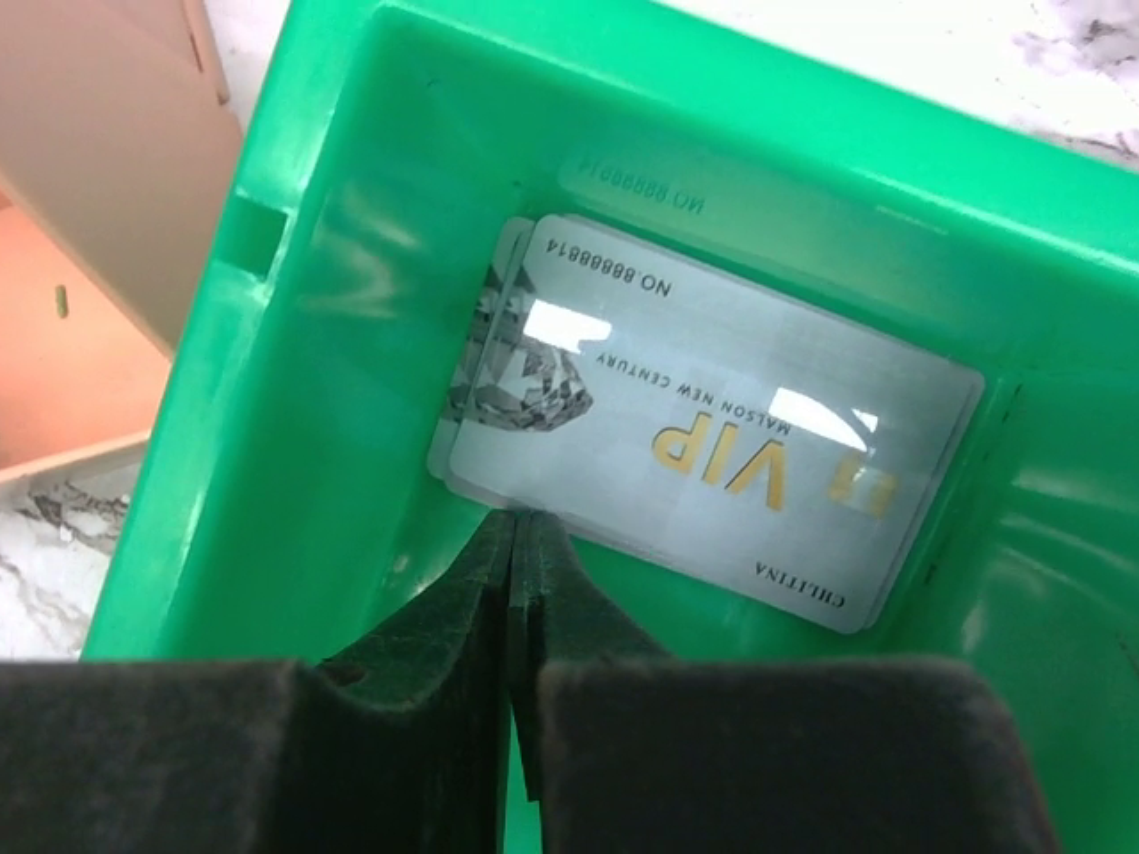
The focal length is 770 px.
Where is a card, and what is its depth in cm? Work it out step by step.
Position in the image: (693, 413)
Edge pixels: (483, 341), (927, 506)
Apparent size = sqrt((927 - 483)^2 + (506 - 341)^2) = 474 px
True size ≈ 8.9 cm
Distance = focal length * true size / apparent size = 770 * 8.9 / 474 = 14.5 cm
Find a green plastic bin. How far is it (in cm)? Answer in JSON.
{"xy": [1102, 577], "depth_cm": 9.8}
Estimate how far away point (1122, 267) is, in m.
0.07
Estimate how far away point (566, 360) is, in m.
0.15
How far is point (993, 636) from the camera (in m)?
0.12
